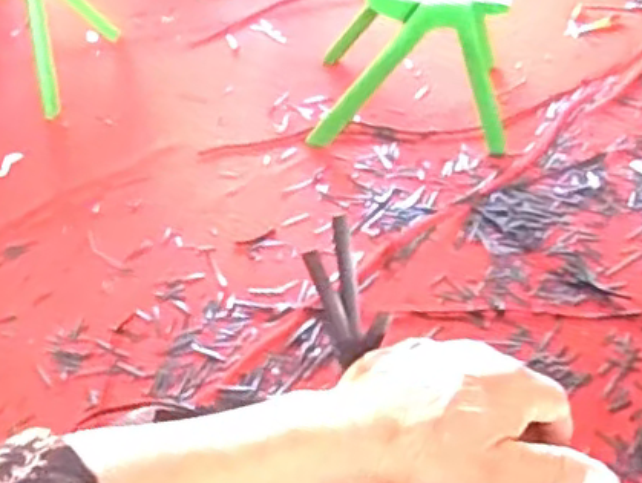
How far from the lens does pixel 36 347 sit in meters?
1.36

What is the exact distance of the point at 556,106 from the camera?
194.5 centimetres

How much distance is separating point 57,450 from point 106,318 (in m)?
1.12

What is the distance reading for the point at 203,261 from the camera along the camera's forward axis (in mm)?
1518

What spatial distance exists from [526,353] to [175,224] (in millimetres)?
641

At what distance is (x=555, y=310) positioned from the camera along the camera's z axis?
1438mm

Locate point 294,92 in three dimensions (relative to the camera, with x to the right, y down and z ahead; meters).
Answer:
(-0.059, -0.328, 1.988)

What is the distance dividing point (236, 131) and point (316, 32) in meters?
0.49

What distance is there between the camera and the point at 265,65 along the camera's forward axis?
212.4 cm

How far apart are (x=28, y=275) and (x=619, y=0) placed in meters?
1.69

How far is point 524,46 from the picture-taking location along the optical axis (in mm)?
2171

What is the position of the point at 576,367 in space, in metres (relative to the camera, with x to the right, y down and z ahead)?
(0.376, 0.184, 1.356)

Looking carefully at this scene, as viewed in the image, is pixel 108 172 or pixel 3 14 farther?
pixel 3 14

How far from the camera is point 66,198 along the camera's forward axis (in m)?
1.68

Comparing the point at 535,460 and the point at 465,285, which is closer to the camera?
the point at 535,460

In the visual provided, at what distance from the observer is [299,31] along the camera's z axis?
2.24 meters

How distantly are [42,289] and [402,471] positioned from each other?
3.920 feet

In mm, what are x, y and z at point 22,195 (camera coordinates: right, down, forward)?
(-563, -87, 1687)

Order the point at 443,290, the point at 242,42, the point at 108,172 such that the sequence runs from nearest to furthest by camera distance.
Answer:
the point at 443,290
the point at 108,172
the point at 242,42

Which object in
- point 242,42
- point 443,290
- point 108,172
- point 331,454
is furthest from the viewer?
point 242,42

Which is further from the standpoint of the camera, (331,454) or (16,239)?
(16,239)

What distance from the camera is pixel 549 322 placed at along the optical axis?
1.42 metres

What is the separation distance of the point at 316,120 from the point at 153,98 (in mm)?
388
